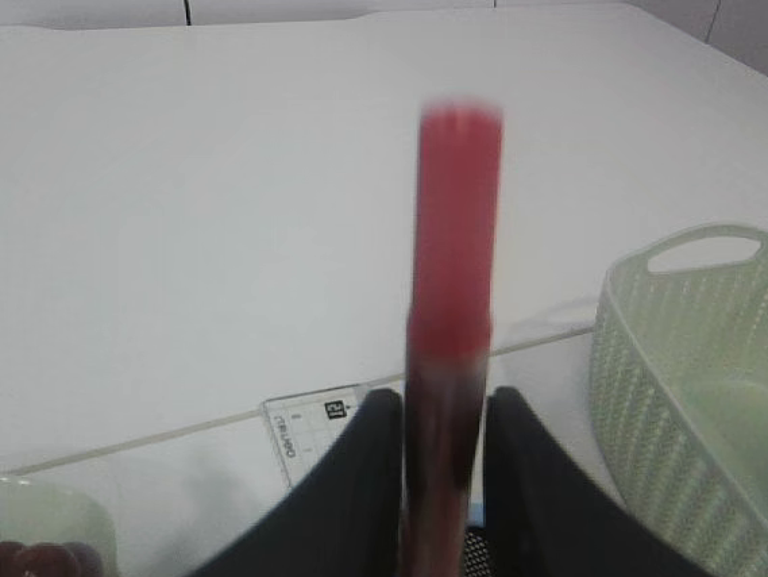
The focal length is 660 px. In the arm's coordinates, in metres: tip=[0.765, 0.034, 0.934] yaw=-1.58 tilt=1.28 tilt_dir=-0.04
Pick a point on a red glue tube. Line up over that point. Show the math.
Red glue tube: pixel (452, 295)
Where the gripper would land: (445, 433)
Gap right in the image ≈ -0.003 m
Gap up in the image ≈ -0.001 m
Image right, in the arm's axes = (cos(yaw), sin(yaw)) = (cos(-1.58), sin(-1.58)) = (-0.009, -1.000)
Image up, in the arm's axes = (-sin(yaw), cos(yaw)) = (1.000, -0.009)
Move = gap right × image right + gap up × image up = -0.003 × (-0.009, -1.000) + (-0.001) × (1.000, -0.009) = (-0.001, 0.003) m
New position = tip + move = (0.765, 0.034) + (-0.001, 0.003) = (0.764, 0.037) m
Distance to move = √((-0.001)² + 0.003²) = 0.003 m
Already lined up (within 0.02 m)? 0.003 < 0.02, so yes
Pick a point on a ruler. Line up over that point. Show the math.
Ruler: pixel (316, 423)
Where the gripper would land: (445, 433)
Gap right in the image ≈ -0.043 m
Gap up in the image ≈ 0.143 m
Image right, in the arm's axes = (cos(yaw), sin(yaw)) = (cos(-1.58), sin(-1.58)) = (-0.009, -1.000)
Image up, in the arm's axes = (-sin(yaw), cos(yaw)) = (1.000, -0.009)
Move = gap right × image right + gap up × image up = -0.043 × (-0.009, -1.000) + 0.143 × (1.000, -0.009) = (0.143, 0.042) m
New position = tip + move = (0.765, 0.034) + (0.143, 0.042) = (0.908, 0.076) m
Distance to move = √(0.143² + 0.042²) = 0.149 m
Already lined up (within 0.02 m)? 0.149 ≥ 0.02, so no
